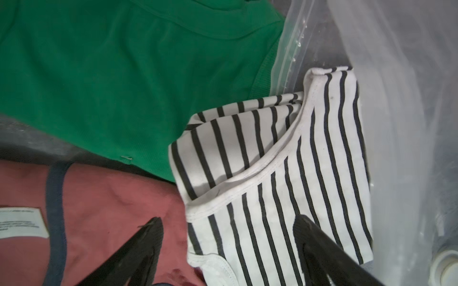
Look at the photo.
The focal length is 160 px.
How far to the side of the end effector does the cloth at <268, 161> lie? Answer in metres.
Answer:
right by 0.038 metres
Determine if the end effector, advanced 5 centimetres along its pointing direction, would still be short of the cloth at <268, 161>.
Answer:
yes
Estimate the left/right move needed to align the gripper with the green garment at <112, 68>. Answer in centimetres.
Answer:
left by 11.3 centimetres
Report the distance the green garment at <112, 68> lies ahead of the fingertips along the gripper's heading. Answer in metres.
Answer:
around 0.106 metres
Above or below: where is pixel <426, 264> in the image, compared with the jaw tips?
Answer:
below
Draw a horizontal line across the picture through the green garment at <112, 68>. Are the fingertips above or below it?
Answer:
below
